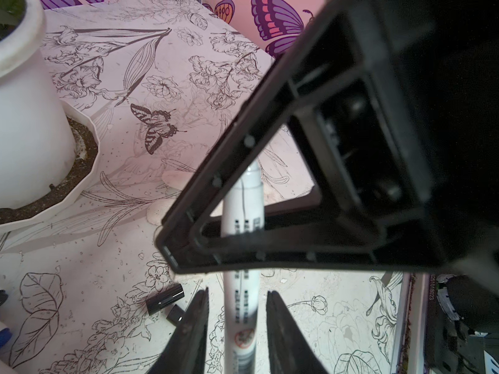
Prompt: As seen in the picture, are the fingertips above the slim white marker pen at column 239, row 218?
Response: no

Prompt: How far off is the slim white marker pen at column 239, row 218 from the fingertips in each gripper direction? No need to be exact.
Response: 0 centimetres right, then 4 centimetres up, then 0 centimetres back

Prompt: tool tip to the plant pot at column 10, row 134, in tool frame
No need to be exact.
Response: 16 centimetres left, then 5 centimetres up, then 9 centimetres forward

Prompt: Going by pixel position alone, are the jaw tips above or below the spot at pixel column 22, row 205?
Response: below

